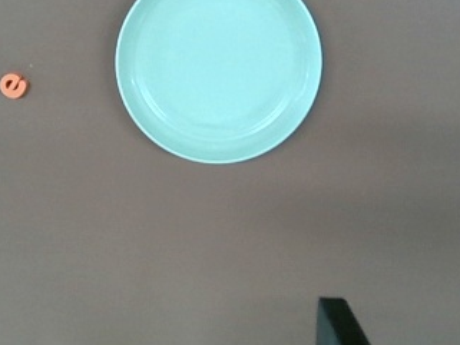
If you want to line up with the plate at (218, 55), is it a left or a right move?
right
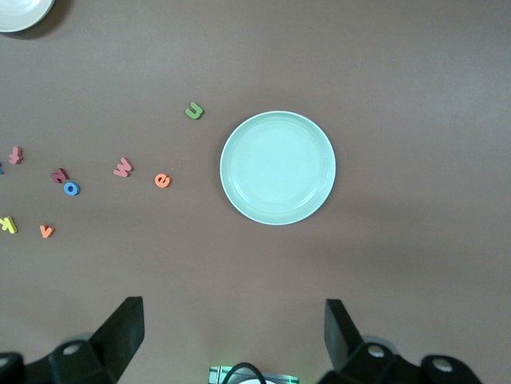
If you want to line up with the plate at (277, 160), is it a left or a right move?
right
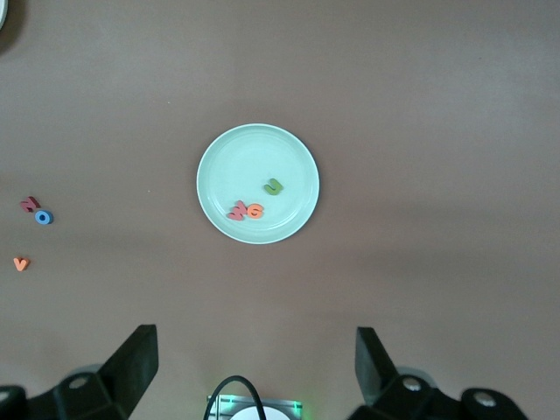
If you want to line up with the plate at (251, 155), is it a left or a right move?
left
